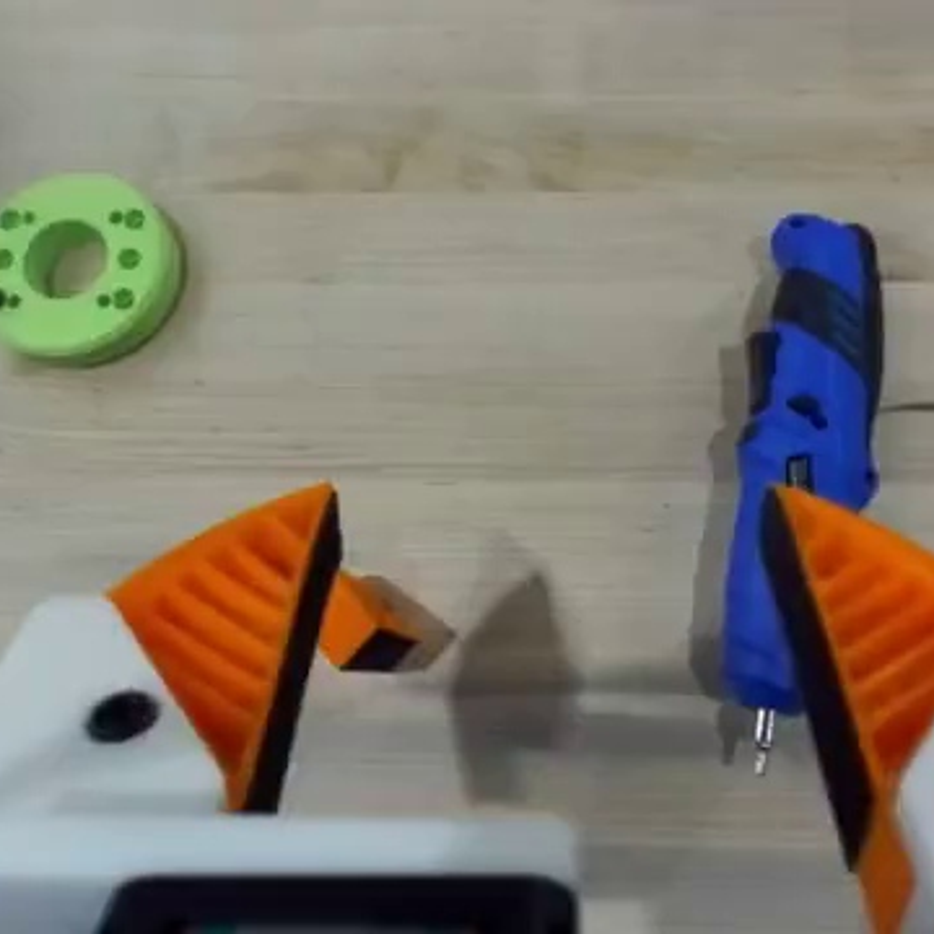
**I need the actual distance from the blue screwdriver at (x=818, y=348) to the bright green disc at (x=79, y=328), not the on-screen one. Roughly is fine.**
About 12 inches.

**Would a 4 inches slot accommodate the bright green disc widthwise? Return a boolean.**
True

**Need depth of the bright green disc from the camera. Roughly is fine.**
About 16 inches.

